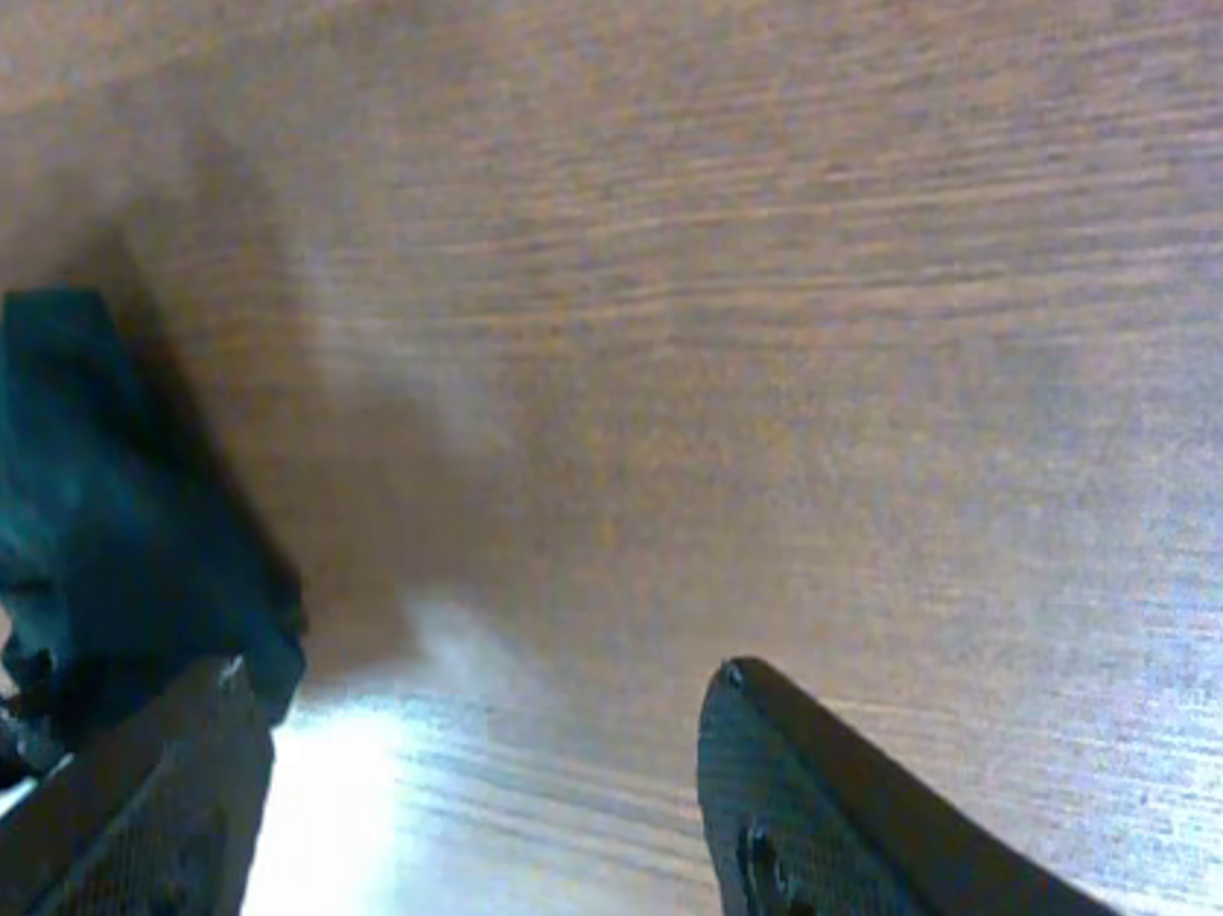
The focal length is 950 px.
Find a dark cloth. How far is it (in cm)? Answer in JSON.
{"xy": [36, 459], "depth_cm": 30.6}
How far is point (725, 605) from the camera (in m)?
0.271
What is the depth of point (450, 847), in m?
0.352
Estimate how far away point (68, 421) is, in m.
0.311
